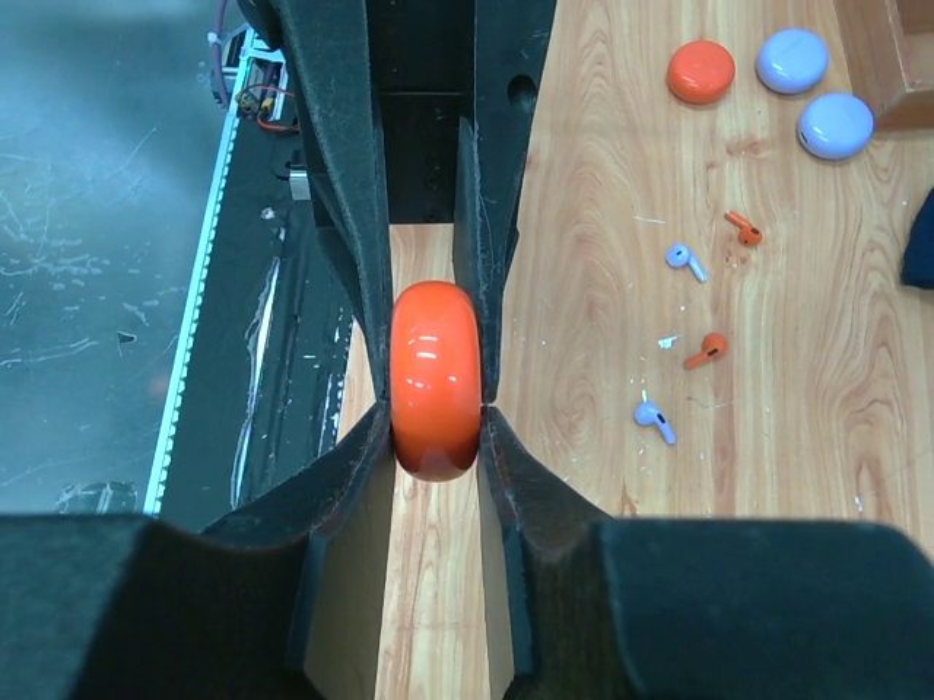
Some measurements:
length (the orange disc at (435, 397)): 4.6 cm
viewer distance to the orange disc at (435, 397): 12.1 cm
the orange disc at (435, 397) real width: 2.0 cm
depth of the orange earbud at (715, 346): 38.7 cm
